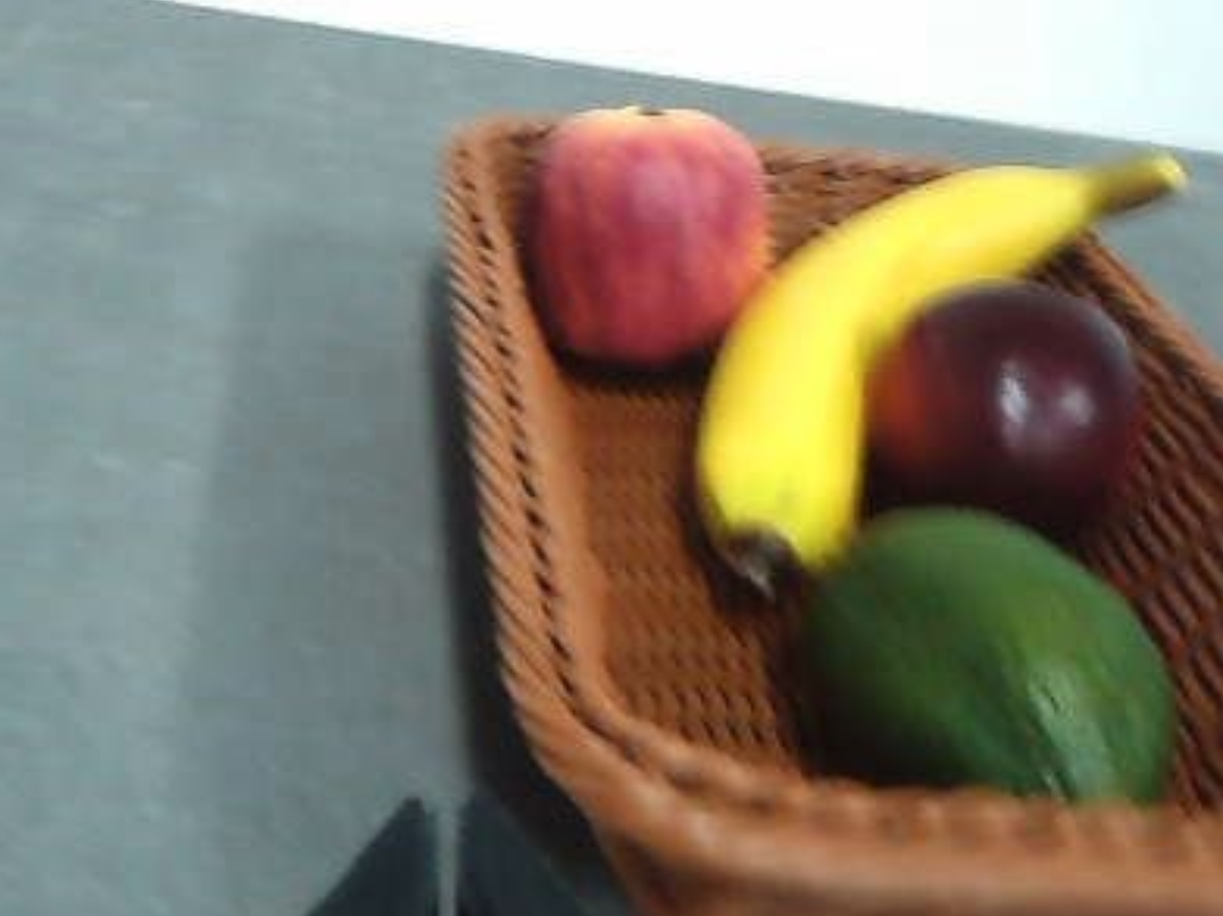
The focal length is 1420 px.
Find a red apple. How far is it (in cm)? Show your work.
Pixel: (652, 207)
Edge pixels: (650, 107), (650, 364)
Size in the image = 364 - 107 = 257 px
Actual size ≈ 7.1 cm
Depth = focal length · actual size / size in the image = 1420 · 7.1 / 257 = 39.2 cm
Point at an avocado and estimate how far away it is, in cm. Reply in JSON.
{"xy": [971, 654], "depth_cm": 25.3}
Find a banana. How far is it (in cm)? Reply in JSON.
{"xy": [783, 401], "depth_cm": 34.4}
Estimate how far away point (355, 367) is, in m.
0.428
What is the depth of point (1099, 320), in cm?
35.1
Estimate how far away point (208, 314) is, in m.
0.441
